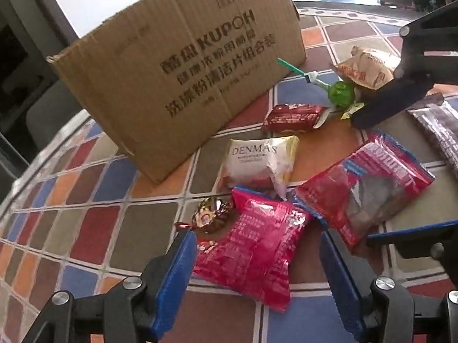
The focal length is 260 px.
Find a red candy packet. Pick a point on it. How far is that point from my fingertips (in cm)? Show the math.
Where the fingertips would meet: pixel (256, 234), depth ≈ 13.1 cm
Red candy packet: pixel (249, 262), depth ≈ 13.1 cm
Forward = object depth − fingertip depth = 13.1 − 13.1 = 0.0 cm
Right of the fingertips ≈ -0.4 cm
Down from the fingertips ≈ 1.6 cm
Straight-line distance = √(forward² + right² + down²) = √(0.0² + (-0.4)² + 1.6²) = 1.6 cm
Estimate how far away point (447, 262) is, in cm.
9.0
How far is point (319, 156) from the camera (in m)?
0.196
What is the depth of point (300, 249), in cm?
15.4
